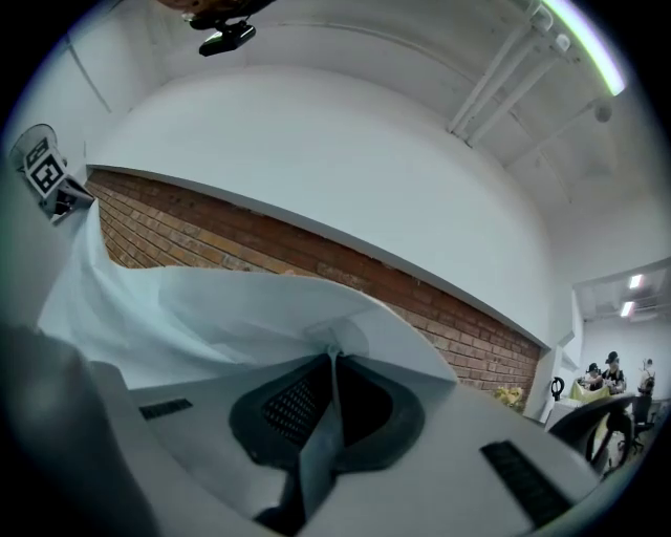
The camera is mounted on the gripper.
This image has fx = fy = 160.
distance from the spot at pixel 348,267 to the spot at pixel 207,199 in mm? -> 744 mm
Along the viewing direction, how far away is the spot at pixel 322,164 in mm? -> 538 mm
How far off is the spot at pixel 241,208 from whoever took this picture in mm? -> 612 mm
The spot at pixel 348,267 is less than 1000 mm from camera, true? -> yes
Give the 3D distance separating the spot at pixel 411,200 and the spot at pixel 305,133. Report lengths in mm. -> 545 mm
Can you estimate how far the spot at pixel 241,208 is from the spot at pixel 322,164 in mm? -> 393 mm
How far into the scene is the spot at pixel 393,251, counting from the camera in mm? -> 518 mm
